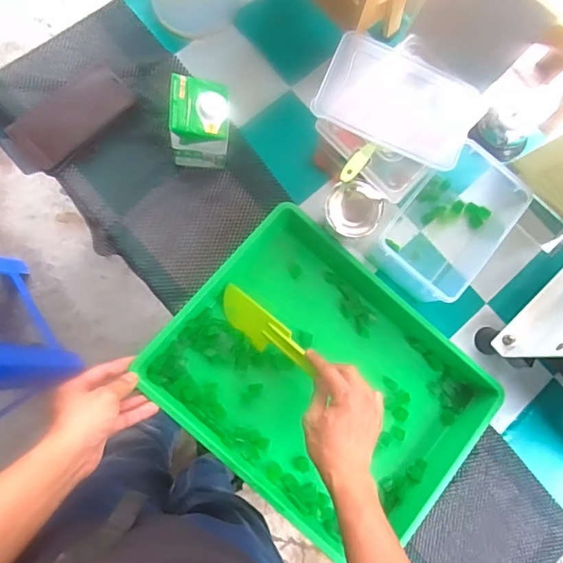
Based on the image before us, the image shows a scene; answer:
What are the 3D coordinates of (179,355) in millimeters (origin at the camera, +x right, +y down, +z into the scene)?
(-129, 94, 642)

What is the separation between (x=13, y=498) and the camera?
16.70 inches

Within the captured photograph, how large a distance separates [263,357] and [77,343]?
817mm

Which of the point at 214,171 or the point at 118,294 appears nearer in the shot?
the point at 214,171

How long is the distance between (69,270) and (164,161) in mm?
740

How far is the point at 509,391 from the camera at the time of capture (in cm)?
73.3

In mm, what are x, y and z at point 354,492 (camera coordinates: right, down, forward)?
(72, 207, 497)

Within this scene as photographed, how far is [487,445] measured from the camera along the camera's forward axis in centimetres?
69.4

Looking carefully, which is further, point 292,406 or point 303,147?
point 303,147

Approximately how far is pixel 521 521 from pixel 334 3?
2.421 ft

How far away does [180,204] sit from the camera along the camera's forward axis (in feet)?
2.286

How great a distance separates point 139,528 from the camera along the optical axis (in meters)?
0.462

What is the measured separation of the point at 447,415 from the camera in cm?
69.3

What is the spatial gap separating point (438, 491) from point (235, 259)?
383 millimetres

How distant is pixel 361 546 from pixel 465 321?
0.376 m

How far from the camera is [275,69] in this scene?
0.763 m

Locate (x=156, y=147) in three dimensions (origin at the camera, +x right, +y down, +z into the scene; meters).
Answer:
(-0.173, -0.186, 0.702)

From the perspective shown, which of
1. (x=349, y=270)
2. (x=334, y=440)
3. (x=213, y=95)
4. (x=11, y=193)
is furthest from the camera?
(x=11, y=193)

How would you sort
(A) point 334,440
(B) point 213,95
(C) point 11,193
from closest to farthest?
1. (A) point 334,440
2. (B) point 213,95
3. (C) point 11,193

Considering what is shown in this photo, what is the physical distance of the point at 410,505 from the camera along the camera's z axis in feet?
2.104

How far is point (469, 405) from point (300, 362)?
24.4cm

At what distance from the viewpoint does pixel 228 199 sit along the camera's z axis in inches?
27.90
